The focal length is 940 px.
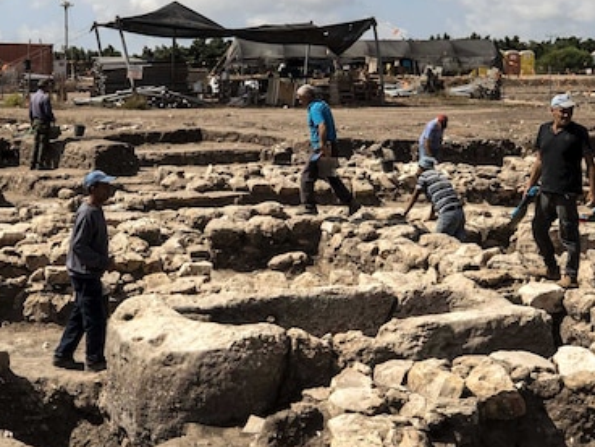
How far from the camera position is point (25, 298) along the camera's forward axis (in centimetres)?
780

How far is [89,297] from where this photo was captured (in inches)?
252

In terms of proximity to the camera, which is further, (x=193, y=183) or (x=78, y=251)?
(x=193, y=183)

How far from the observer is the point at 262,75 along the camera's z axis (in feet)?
105

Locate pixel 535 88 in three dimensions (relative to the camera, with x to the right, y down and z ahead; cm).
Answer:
(1050, -598, 4218)

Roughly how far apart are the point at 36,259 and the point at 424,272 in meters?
3.30

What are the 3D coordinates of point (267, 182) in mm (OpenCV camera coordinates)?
(-395, -538, 12253)

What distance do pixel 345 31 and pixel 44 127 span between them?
51.0ft

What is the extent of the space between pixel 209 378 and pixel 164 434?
394 mm

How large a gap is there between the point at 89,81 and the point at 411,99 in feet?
37.5

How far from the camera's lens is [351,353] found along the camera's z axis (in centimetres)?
551

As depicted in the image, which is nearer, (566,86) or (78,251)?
(78,251)

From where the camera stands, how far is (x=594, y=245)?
884cm

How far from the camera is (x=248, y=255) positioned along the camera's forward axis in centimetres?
930

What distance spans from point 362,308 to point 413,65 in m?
45.7

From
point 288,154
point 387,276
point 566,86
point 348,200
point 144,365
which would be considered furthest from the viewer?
point 566,86

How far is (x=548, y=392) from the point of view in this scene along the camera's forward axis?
201 inches

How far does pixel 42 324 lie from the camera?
303 inches

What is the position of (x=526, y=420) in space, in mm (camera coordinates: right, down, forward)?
(1188, 1023, 5023)

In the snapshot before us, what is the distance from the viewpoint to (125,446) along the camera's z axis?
5317mm

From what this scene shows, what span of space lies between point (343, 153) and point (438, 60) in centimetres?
3739

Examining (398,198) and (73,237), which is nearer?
(73,237)

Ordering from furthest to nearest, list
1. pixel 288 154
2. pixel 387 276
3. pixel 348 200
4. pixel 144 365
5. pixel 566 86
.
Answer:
1. pixel 566 86
2. pixel 288 154
3. pixel 348 200
4. pixel 387 276
5. pixel 144 365
